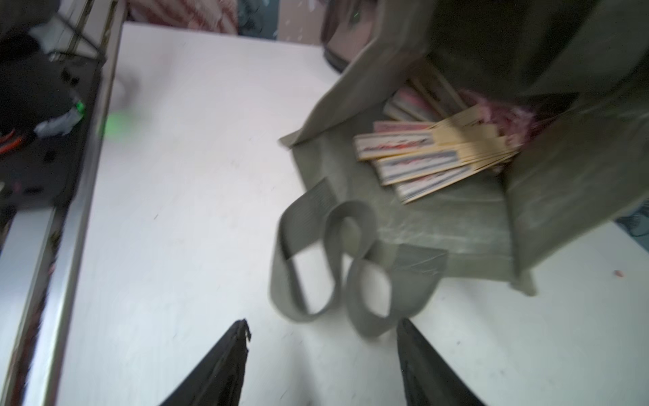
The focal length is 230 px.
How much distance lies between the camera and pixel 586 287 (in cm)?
28.1

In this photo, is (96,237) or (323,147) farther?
(323,147)

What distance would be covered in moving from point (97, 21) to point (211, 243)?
0.399 metres

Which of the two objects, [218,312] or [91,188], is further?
[91,188]

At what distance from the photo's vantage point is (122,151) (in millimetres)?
227

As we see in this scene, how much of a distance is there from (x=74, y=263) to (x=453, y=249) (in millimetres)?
319

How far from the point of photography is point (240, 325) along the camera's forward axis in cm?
8.7

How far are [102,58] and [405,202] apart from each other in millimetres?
388

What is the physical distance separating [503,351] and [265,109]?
36.6 cm

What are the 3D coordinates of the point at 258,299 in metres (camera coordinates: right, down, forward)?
(-0.050, 0.072, 0.180)

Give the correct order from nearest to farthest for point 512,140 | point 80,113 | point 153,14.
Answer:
point 80,113
point 512,140
point 153,14

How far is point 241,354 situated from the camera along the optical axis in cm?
8.6

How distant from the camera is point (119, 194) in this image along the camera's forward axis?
20.1cm

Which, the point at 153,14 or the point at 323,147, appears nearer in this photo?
the point at 323,147

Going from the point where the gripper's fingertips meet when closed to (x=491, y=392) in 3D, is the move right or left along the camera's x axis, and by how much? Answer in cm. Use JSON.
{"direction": "right", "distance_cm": 13.6}

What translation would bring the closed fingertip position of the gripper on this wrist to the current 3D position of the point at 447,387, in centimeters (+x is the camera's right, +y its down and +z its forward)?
(3.3, -0.3, -3.3)

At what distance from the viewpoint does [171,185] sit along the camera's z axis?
217 millimetres

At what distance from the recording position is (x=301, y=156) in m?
0.270

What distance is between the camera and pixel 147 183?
213 mm

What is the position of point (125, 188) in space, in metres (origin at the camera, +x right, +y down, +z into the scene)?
(-0.178, -0.011, 0.205)

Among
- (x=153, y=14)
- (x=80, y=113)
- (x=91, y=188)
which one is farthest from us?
(x=153, y=14)

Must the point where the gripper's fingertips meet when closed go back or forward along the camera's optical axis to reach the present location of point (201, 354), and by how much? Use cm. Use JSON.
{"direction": "forward", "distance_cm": 5.7}

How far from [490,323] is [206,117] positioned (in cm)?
37.4

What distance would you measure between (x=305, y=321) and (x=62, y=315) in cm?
15.9

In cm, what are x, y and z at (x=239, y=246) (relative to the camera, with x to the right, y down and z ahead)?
(-7.3, 3.7, 20.0)

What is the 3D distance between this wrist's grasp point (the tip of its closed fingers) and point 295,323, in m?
0.092

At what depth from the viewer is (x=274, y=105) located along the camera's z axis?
0.331 meters
